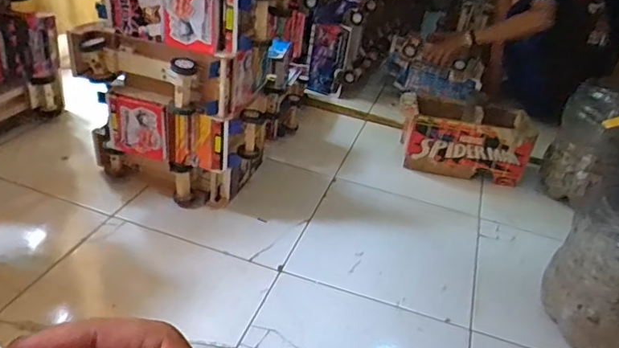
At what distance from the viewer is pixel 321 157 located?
1.410 meters

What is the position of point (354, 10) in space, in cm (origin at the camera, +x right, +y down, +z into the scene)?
(13.5, -49.1, 152.0)

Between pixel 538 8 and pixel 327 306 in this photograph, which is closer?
pixel 327 306

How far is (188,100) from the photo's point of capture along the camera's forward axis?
38.57 inches

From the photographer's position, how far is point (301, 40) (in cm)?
162.0

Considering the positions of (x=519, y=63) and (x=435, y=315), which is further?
(x=519, y=63)

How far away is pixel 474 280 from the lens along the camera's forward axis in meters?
1.031

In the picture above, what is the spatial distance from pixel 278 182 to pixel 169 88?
0.403 metres

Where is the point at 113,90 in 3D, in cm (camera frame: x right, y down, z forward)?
(-39.5, -16.9, 104.5)

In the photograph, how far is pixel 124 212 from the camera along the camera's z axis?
113.2 centimetres

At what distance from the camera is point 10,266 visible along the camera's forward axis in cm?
94.8

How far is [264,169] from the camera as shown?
1340mm

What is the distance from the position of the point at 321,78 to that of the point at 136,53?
29.24 inches

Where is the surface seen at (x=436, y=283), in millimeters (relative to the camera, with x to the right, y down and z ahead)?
(265, 228, 1030)

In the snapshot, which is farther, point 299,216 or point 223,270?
point 299,216

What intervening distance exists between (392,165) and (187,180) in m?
0.542

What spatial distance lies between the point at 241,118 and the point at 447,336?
0.602 metres

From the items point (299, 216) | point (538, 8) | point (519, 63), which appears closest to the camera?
point (299, 216)

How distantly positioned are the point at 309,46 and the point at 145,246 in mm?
854

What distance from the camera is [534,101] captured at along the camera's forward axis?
5.304 feet

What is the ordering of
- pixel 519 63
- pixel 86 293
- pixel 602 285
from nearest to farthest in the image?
1. pixel 602 285
2. pixel 86 293
3. pixel 519 63

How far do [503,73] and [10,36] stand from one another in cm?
143.7

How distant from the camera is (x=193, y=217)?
1.142 metres
